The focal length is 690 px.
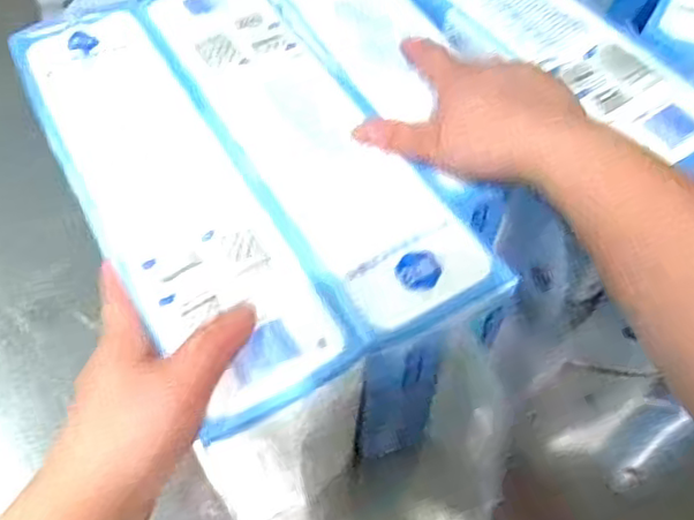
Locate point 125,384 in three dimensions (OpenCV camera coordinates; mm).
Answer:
(-94, 52, 296)

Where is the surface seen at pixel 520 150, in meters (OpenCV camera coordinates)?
(0.089, -0.056, 0.348)

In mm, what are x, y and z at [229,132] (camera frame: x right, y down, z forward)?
(-69, -76, 401)

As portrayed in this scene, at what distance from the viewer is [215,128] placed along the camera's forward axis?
402 millimetres

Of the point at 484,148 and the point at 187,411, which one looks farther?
the point at 484,148

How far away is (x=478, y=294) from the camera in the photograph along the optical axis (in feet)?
1.126

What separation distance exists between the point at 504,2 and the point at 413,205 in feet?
0.642

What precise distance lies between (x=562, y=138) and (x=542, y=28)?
0.163 m

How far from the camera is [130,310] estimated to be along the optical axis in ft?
1.113

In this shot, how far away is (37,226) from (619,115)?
0.432 metres

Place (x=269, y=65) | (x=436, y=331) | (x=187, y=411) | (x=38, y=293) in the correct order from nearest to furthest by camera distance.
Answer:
(x=187, y=411) → (x=436, y=331) → (x=269, y=65) → (x=38, y=293)

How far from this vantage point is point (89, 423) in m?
0.287

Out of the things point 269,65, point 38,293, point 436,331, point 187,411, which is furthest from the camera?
point 38,293

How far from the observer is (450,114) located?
1.249ft

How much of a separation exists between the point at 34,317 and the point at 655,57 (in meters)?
0.468

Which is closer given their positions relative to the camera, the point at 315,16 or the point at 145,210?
the point at 145,210

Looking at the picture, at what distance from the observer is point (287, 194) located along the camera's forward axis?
37.6 cm

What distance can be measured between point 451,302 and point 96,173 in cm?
21.0

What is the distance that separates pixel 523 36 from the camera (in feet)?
1.499

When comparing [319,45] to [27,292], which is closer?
[319,45]

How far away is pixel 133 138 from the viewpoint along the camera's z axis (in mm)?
399

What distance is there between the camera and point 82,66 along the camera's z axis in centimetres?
43.5

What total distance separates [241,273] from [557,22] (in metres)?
0.287
